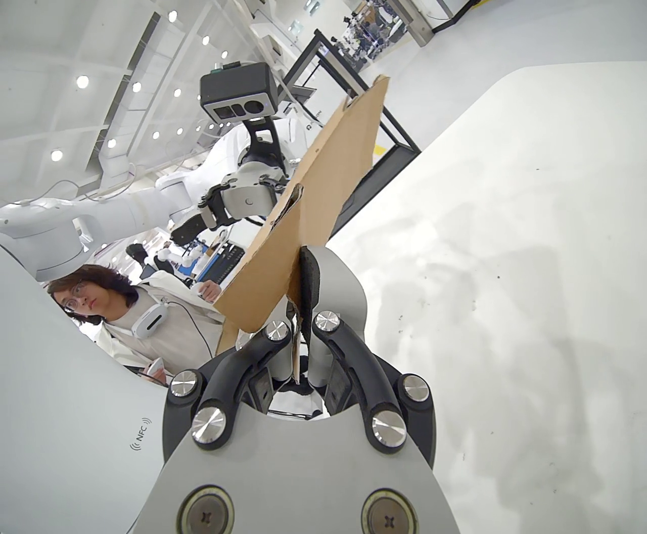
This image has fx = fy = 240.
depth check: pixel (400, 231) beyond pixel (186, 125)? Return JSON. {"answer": false}
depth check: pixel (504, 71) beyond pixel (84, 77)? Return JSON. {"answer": false}
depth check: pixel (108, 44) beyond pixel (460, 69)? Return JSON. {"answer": true}
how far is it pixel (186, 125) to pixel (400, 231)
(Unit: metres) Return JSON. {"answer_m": 6.33}
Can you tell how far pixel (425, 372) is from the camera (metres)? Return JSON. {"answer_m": 0.26}
